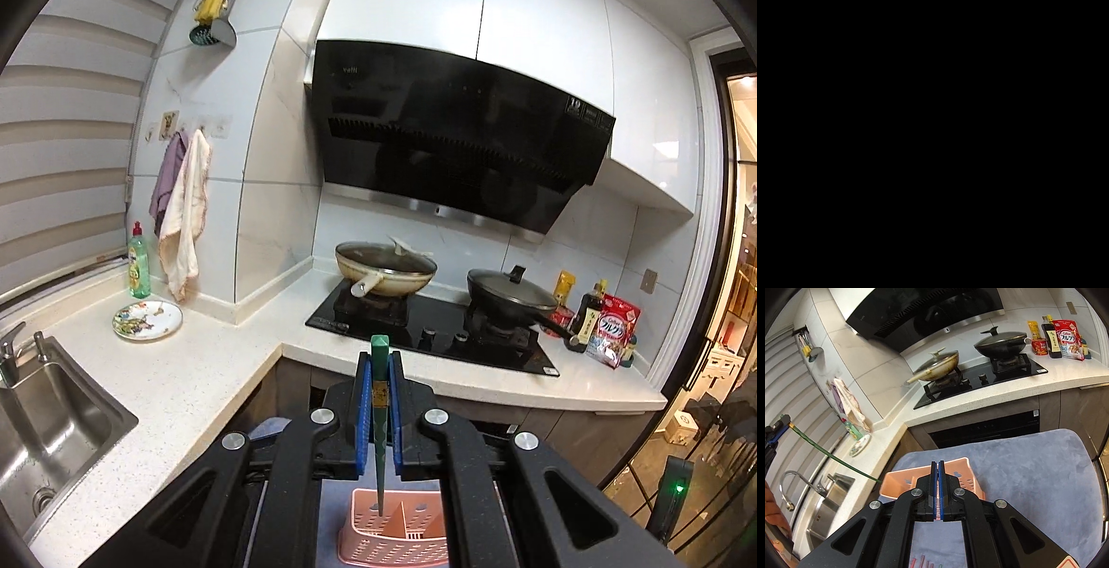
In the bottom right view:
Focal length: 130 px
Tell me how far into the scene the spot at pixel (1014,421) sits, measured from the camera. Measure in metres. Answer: 0.535 m from the camera.
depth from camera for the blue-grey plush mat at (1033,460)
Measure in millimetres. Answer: Its depth is about 274 mm.
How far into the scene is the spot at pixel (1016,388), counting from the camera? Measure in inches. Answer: It's roughly 17.0 in from the lens.
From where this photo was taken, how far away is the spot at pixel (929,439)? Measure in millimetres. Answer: 774 mm from the camera.
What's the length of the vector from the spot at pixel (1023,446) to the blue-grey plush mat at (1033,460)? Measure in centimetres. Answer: Just about 5.7 cm.
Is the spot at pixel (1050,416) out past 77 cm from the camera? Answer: No.
